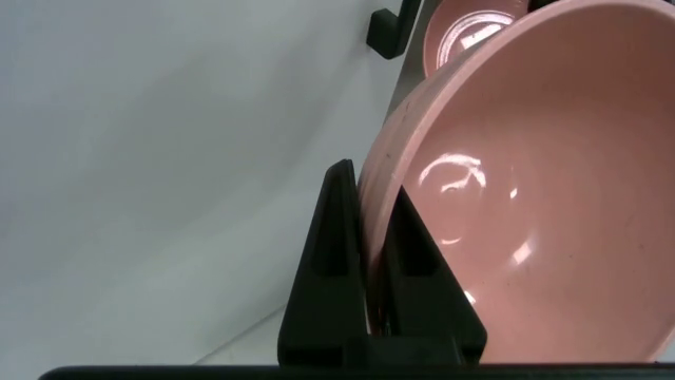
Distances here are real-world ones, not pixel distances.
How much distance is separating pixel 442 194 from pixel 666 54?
0.278 ft

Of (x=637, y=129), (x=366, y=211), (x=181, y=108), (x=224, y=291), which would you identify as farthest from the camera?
(x=224, y=291)

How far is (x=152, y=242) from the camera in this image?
23.6 cm

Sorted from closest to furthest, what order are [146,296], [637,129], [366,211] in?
[366,211]
[637,129]
[146,296]

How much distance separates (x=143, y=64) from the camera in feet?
0.474

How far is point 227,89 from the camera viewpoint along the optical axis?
180mm

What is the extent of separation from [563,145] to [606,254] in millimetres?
52

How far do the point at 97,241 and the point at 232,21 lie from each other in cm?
15.0

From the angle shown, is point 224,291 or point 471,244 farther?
point 224,291

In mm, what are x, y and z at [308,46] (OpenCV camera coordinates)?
(-15, -82, 192)

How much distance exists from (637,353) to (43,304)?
0.314 metres

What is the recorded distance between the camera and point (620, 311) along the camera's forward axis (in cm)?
14.1

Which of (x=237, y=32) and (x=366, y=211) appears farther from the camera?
(x=237, y=32)

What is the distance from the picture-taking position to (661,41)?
9.9cm

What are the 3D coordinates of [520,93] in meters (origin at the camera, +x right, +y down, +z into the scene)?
(0.070, -0.038, 0.130)

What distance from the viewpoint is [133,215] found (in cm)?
20.6

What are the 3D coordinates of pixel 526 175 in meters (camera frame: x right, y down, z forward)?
(0.087, -0.008, 0.155)

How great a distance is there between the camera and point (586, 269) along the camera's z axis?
151 millimetres

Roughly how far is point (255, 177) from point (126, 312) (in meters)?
0.162

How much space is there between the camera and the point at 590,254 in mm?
151

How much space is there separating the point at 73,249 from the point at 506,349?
23.3 centimetres

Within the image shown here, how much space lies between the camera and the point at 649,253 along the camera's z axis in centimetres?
13.8

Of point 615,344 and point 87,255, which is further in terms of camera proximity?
point 87,255
